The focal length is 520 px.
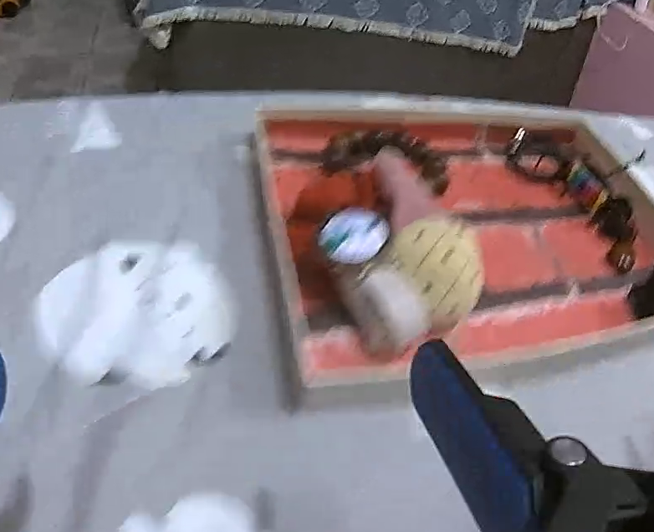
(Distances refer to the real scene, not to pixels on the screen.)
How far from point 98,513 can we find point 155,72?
2064mm

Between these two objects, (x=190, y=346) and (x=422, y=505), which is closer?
(x=422, y=505)

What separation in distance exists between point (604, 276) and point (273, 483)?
0.284 metres

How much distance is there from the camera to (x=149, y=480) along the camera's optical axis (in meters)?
0.212

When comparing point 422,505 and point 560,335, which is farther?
point 560,335

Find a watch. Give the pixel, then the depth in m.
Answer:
(353, 232), 0.281 m

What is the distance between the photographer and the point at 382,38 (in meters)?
1.533

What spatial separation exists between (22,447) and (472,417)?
0.211 meters

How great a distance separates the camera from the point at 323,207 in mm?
307

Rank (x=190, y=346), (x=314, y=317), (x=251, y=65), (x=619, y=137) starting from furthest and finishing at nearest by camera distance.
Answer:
(x=251, y=65) > (x=619, y=137) > (x=314, y=317) > (x=190, y=346)

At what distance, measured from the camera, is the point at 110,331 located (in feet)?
0.848

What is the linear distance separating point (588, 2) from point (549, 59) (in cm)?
29.1

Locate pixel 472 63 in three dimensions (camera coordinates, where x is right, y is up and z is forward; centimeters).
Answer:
(54.9, 69.4, 170.1)

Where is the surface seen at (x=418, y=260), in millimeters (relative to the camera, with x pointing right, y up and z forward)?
(50, 2, 280)

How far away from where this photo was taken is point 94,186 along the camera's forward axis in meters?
0.329

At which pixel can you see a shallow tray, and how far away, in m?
(278, 232), 0.292 m

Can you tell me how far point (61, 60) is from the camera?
1.938m

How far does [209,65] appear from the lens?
1452 millimetres

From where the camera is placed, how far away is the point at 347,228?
283mm
